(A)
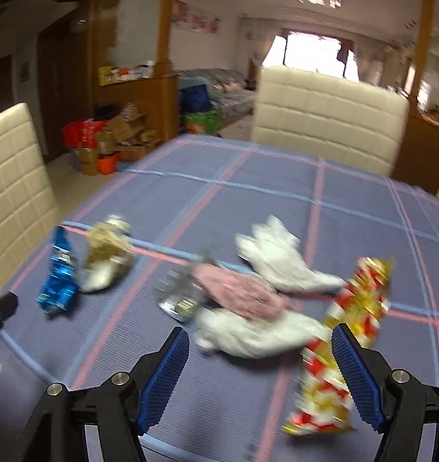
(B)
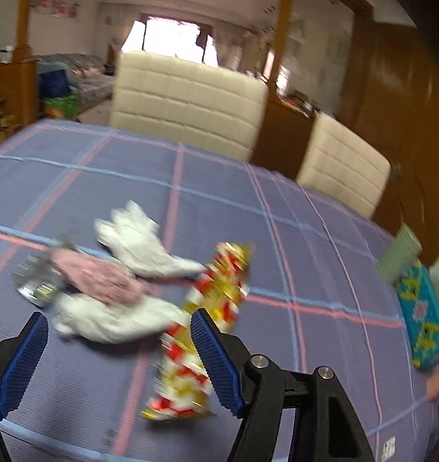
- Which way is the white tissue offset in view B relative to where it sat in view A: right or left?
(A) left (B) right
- A
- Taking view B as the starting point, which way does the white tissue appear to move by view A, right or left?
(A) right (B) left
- A
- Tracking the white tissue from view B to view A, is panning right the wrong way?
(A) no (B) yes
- A
